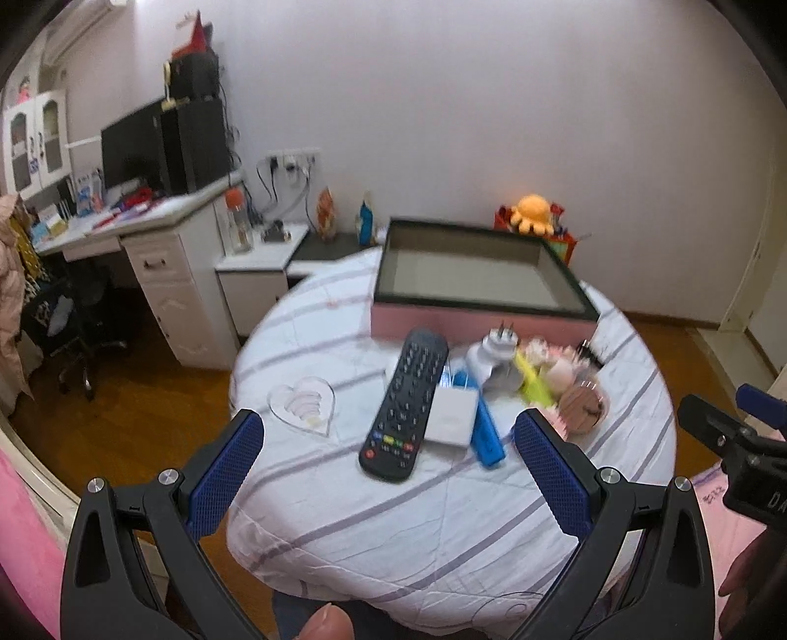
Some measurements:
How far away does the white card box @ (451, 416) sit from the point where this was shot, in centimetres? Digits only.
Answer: 24.1
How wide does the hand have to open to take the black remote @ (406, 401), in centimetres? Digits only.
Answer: 4.2
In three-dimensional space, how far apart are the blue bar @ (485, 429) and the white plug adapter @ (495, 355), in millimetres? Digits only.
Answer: 73
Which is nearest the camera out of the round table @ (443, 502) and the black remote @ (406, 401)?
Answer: round table
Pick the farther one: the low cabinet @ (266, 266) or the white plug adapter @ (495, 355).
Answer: low cabinet
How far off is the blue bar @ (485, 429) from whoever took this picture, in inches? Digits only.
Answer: 9.6
